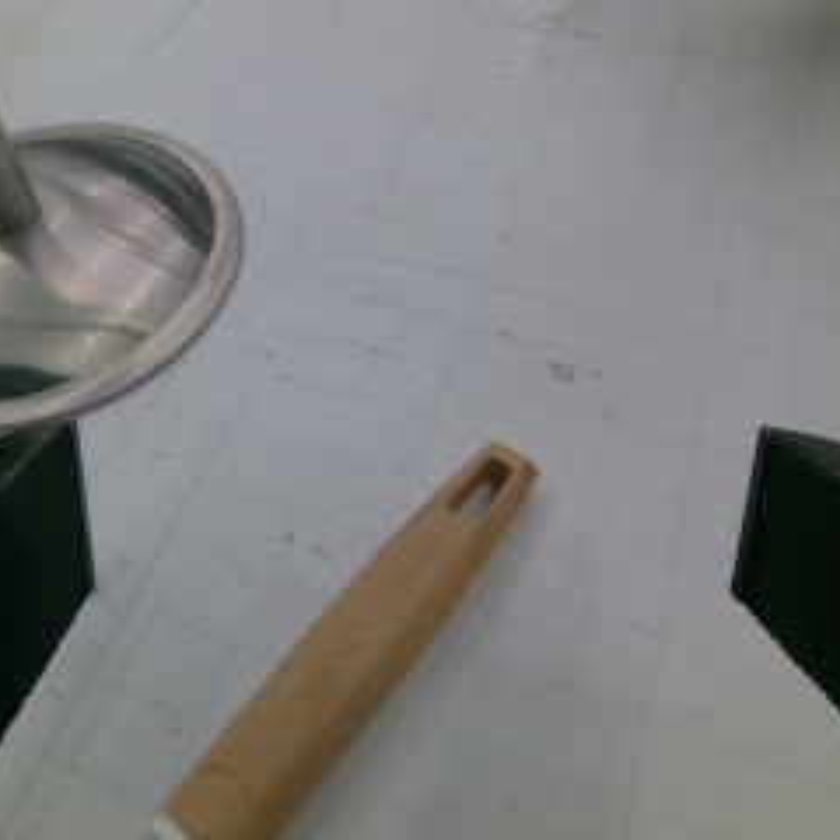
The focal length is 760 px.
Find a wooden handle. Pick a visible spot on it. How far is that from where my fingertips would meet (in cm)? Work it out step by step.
Where the fingertips would meet: pixel (401, 470), depth ≈ 11.4 cm
Wooden handle: pixel (267, 761), depth ≈ 15.3 cm
Forward = object depth − fingertip depth = 15.3 − 11.4 = 3.9 cm
Right of the fingertips ≈ -2.3 cm
Down from the fingertips ≈ 6.1 cm
Distance = √(forward² + right² + down²) = √(3.9² + (-2.3)² + 6.1²) = 7.6 cm
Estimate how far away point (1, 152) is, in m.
0.229
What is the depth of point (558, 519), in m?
0.200
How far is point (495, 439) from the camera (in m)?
0.215
